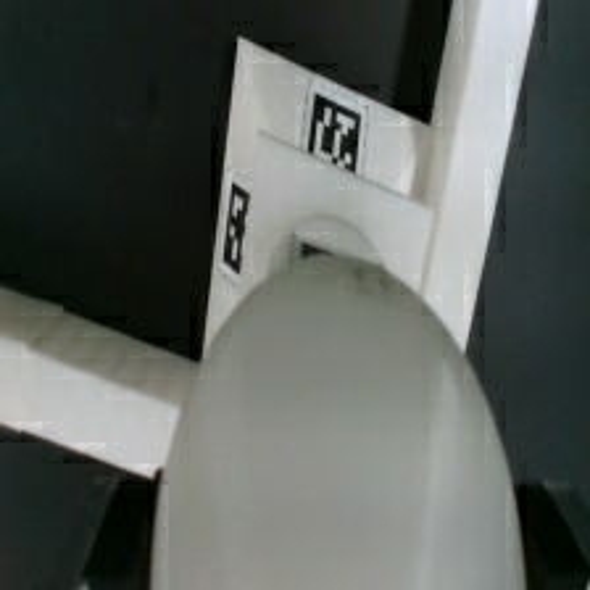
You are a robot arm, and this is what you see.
Q: Tell me the distance from the viewpoint to the point at (225, 254). [inches]
A: 7.1
Q: How far does the camera sit from the point at (67, 322) in inches?
A: 7.3
Q: dist the point at (225, 254) to the point at (67, 322) in inches?
A: 2.9
Q: The point at (35, 264) or the point at (269, 225), farther from camera?
A: point at (35, 264)
Q: Depth to the point at (140, 446), please. [inches]
A: 6.7
Q: What's the depth to the point at (512, 333) in inches?
A: 8.0
Q: distance from camera to the point at (140, 306) in inches?
A: 7.7
